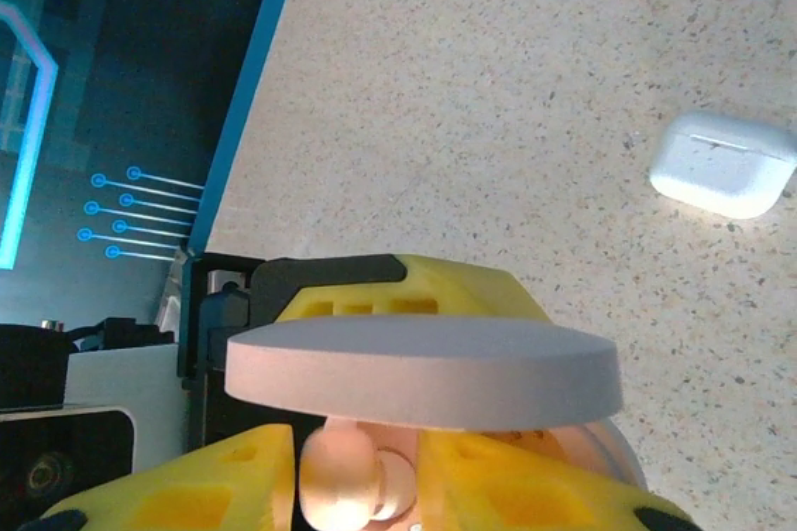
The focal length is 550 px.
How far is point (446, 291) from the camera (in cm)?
10.7
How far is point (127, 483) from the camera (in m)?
0.07
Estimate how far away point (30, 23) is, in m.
0.58
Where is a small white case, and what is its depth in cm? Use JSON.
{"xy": [722, 164], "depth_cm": 26.0}
